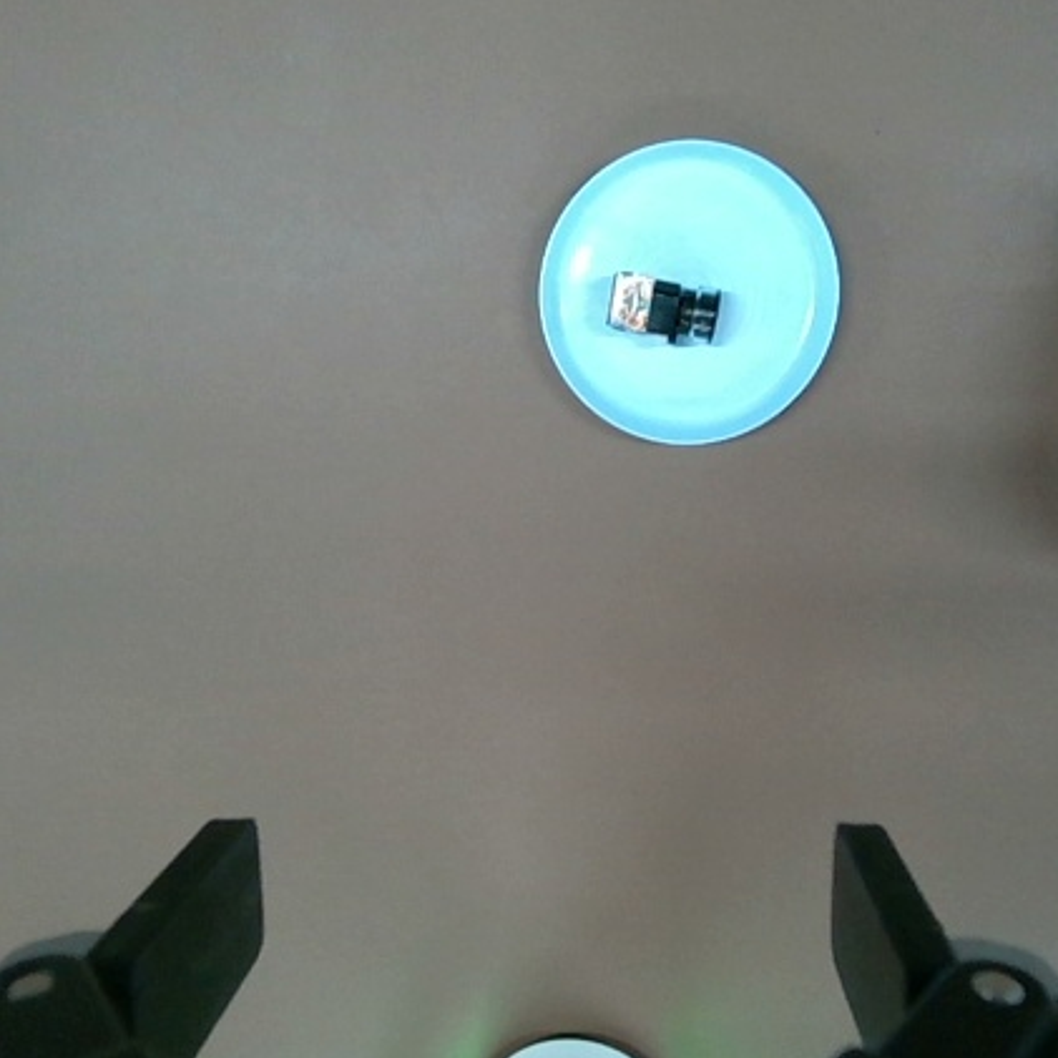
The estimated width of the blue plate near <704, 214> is 18.5 centimeters.
